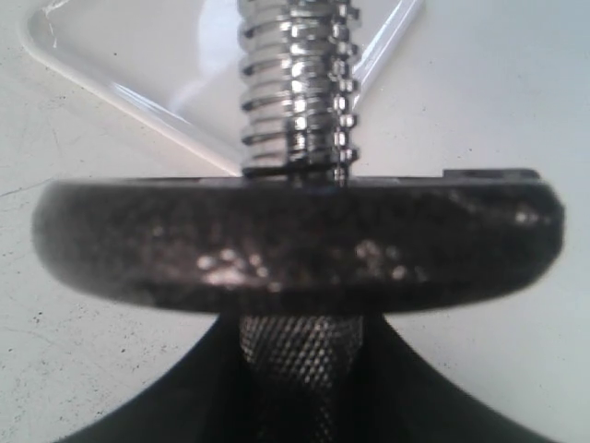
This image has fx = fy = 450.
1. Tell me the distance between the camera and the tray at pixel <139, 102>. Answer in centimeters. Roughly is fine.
It's 26 cm away.
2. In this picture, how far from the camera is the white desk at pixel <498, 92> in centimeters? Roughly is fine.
I'd say 34 cm.
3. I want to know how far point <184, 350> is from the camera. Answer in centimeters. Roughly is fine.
20 cm or so.
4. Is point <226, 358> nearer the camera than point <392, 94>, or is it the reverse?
It's point <226, 358>.
